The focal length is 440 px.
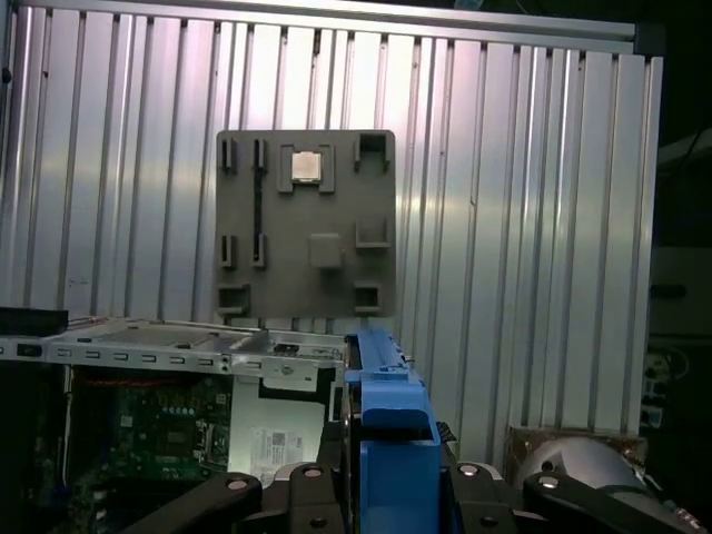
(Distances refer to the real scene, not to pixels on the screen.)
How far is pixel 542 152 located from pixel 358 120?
224mm

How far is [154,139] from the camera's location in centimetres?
51.7

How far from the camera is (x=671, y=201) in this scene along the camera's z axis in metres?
1.343

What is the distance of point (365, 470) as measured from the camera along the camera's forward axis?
0.382 ft

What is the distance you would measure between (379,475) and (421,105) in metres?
0.485

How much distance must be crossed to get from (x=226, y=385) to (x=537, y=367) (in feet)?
1.190

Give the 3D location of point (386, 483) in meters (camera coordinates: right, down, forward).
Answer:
(0.009, 0.056, 0.116)

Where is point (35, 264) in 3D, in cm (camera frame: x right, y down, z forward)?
(-37.7, -1.1, 51.4)

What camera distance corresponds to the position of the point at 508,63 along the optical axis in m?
0.525

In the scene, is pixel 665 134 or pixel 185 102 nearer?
pixel 185 102

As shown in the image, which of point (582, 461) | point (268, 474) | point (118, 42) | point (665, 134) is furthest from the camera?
point (665, 134)

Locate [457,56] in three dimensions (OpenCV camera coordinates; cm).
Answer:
(12.4, -26.0, 52.4)

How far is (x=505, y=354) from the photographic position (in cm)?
52.0

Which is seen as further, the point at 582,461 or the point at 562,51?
the point at 562,51

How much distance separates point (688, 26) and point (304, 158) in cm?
156.5

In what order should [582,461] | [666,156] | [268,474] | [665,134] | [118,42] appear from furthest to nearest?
[665,134], [666,156], [118,42], [582,461], [268,474]

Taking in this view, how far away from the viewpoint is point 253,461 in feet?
1.173

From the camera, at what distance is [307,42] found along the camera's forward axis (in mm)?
522

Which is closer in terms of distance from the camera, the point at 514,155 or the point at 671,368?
the point at 514,155

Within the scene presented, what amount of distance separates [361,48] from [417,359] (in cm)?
37.5

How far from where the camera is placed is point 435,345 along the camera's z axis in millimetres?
519

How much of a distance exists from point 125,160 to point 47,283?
0.561ft

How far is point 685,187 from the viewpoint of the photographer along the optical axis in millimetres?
1344
